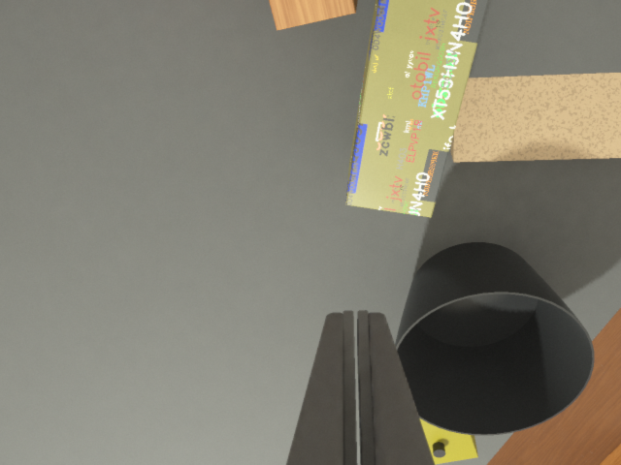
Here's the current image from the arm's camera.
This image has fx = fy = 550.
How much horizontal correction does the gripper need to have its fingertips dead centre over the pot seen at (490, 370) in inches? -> 8.4
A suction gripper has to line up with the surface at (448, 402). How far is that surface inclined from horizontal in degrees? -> 79
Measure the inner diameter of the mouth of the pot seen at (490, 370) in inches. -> 5.0
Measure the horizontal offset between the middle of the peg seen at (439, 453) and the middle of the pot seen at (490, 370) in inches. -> 4.8
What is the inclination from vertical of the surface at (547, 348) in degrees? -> 12
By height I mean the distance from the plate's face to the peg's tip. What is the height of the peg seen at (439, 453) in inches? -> 0.3
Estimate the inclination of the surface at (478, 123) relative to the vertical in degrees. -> 72
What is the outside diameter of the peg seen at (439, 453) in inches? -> 0.4
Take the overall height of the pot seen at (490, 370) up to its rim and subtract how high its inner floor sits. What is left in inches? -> 2.9
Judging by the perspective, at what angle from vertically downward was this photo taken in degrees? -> 33
